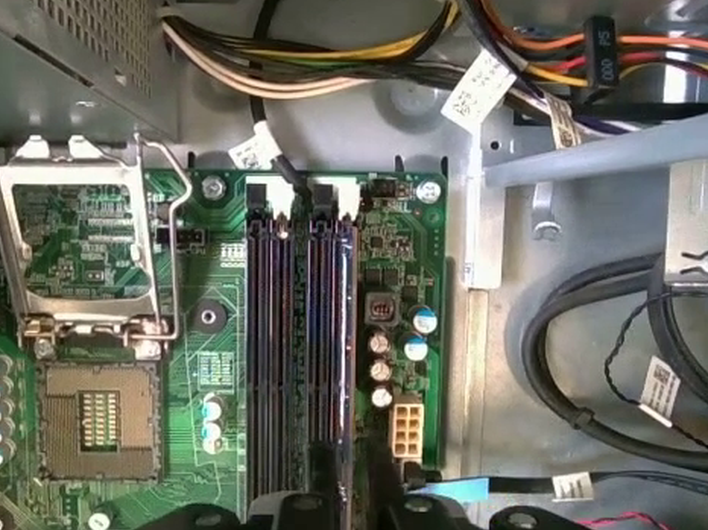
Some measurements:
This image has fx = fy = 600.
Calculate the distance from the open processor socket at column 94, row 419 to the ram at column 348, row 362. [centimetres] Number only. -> 9
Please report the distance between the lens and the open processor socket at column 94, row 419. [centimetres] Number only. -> 21
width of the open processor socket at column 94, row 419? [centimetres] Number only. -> 4
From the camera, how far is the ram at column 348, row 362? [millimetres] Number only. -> 191
